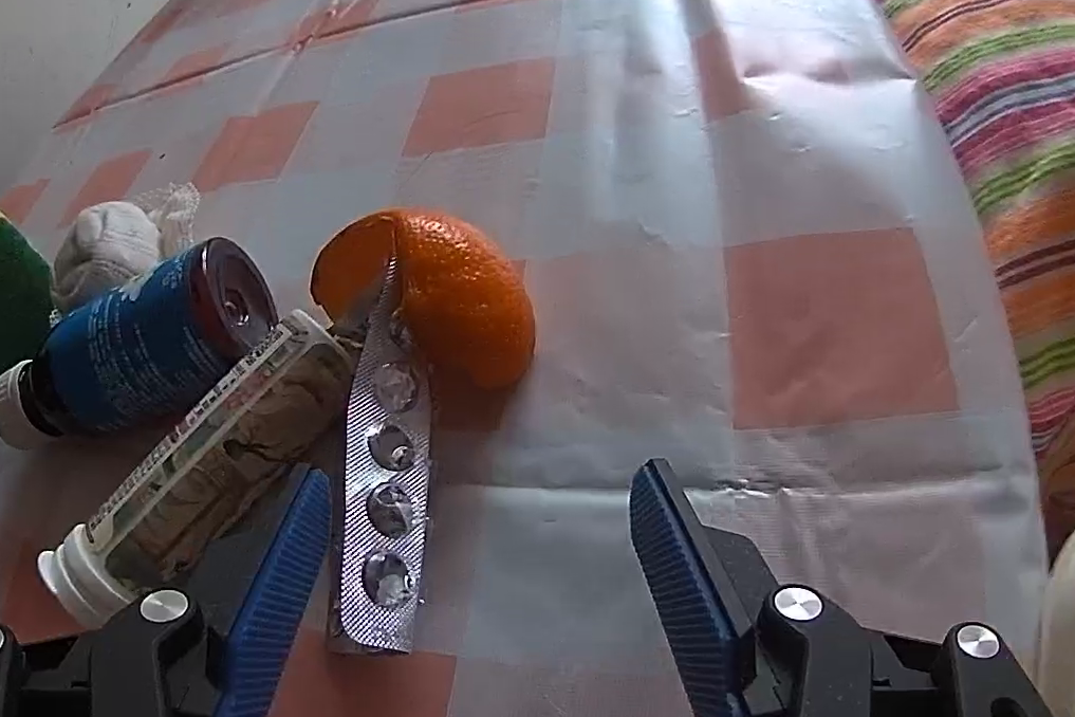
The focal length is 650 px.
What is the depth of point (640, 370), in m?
0.158
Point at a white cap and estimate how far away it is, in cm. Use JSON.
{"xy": [85, 578], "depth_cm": 13.3}
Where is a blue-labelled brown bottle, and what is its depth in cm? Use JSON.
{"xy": [142, 342], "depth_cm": 16.7}
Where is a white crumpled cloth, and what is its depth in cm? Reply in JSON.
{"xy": [110, 241], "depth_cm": 20.4}
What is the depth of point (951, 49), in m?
0.207
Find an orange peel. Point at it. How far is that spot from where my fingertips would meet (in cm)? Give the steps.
Where the fingertips would meet: pixel (483, 499), depth ≈ 12.9 cm
Orange peel: pixel (448, 294), depth ≈ 15.2 cm
Forward = object depth − fingertip depth = 15.2 − 12.9 = 2.3 cm
Right of the fingertips ≈ -0.8 cm
Down from the fingertips ≈ -4.2 cm
Total distance = √(forward² + right² + down²) = √(2.3² + (-0.8)² + (-4.2)²) = 4.9 cm
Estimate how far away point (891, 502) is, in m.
0.116
